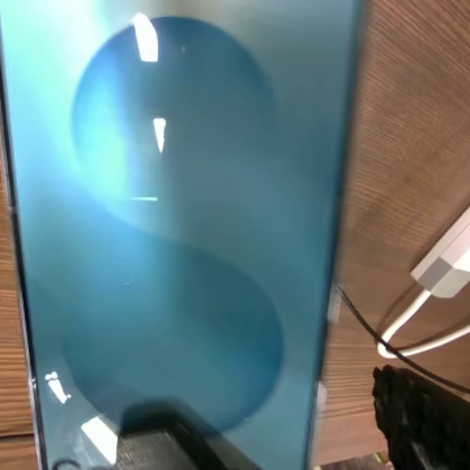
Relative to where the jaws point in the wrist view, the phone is six centimetres up.
